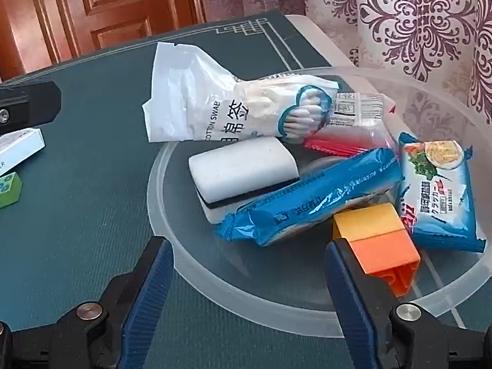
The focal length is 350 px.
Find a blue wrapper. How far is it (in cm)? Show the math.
Pixel: (316, 197)
Opposite edges: (299, 179), (319, 222)
Span in the image = sqrt((319 - 299)^2 + (222 - 179)^2) = 47 px
Real span: about 2.2 cm
Depth = focal length * real span / span in the image = 350 * 2.2 / 47 = 16.4 cm
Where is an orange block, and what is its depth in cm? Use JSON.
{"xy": [391, 258], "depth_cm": 13.8}
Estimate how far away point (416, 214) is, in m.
0.167
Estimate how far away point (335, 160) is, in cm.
24.2
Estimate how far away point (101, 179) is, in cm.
26.9
